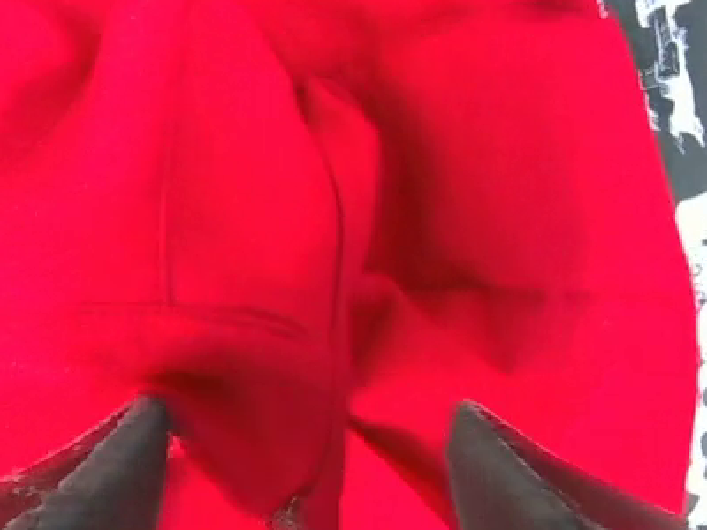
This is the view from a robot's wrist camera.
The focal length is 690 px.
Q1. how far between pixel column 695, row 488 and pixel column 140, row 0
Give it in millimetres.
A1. 253

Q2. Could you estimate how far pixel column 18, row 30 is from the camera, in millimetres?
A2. 211

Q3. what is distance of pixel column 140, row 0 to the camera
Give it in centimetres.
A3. 20.8

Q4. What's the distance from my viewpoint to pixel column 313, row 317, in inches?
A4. 8.3

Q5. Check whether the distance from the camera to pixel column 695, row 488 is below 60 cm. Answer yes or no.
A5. Yes

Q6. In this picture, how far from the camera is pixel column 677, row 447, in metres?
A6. 0.239

